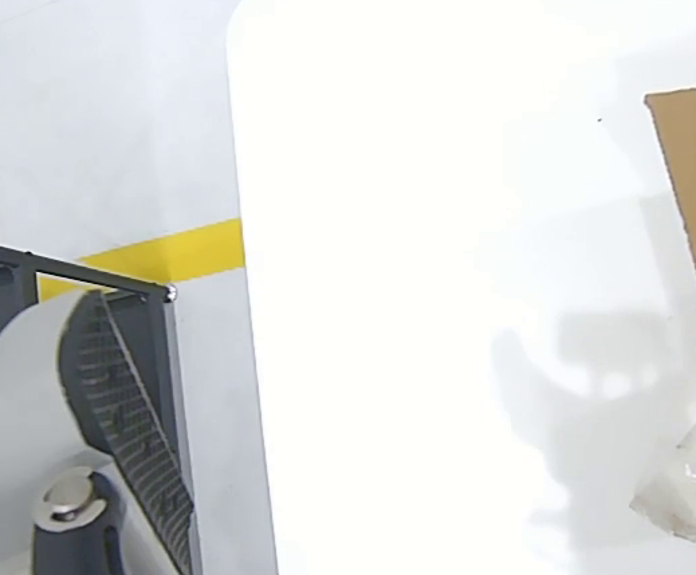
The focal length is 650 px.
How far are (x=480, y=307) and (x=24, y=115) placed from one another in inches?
53.91

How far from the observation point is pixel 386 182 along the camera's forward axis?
499mm

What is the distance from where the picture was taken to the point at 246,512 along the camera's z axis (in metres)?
1.151

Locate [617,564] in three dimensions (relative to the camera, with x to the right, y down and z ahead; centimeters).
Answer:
(17.8, 18.3, 39.7)

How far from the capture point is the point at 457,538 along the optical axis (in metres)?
0.436

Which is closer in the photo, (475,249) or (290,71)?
(475,249)

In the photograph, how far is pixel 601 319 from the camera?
428 mm

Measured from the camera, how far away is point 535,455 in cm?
42.8

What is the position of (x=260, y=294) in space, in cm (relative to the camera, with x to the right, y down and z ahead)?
(-6.9, 0.6, 52.1)

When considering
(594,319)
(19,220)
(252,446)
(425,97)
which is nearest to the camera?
(594,319)

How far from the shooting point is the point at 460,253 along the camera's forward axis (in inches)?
18.51

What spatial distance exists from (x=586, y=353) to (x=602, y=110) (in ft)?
0.575

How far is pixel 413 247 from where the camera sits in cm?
48.4

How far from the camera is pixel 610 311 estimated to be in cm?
42.7

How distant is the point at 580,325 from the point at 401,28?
272 mm

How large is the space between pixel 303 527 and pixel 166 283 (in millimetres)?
905

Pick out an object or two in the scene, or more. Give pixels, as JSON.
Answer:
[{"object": "small crumpled clear wrapper", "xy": [684, 484]}]

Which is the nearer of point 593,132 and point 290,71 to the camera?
point 593,132
